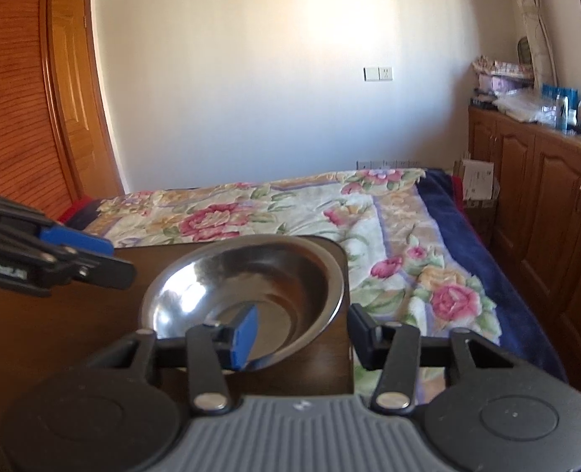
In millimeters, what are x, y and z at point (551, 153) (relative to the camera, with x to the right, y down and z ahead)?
(999, -325, 839)

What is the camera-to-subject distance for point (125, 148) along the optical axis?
2056 millimetres

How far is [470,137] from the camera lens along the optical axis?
1647 millimetres

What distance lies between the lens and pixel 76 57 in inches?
58.97

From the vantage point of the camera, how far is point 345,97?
1.72 metres

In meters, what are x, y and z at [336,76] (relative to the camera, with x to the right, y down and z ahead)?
(0.267, -0.954, 1.664)

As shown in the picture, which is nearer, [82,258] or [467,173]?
[82,258]

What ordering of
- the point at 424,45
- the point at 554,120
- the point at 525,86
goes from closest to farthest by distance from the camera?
the point at 554,120
the point at 525,86
the point at 424,45

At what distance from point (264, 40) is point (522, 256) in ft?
6.06

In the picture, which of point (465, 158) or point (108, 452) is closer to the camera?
point (108, 452)

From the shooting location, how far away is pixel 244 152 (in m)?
1.97

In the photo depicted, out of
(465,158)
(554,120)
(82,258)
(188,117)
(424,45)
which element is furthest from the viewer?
(188,117)

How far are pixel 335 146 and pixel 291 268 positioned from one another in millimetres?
1806

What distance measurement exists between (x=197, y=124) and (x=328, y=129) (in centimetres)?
86.9

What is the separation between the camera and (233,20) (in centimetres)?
155.5

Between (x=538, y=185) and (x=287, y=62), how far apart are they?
4.962ft

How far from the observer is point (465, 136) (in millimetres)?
1679

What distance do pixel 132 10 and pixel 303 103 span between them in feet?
4.79

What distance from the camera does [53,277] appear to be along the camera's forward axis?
0.392 ft

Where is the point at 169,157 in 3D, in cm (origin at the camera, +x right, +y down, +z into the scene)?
(-87.1, -56.3, 205.0)

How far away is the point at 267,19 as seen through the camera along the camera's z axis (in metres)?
1.53

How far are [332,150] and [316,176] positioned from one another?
2.414 ft

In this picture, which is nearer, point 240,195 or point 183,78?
point 240,195
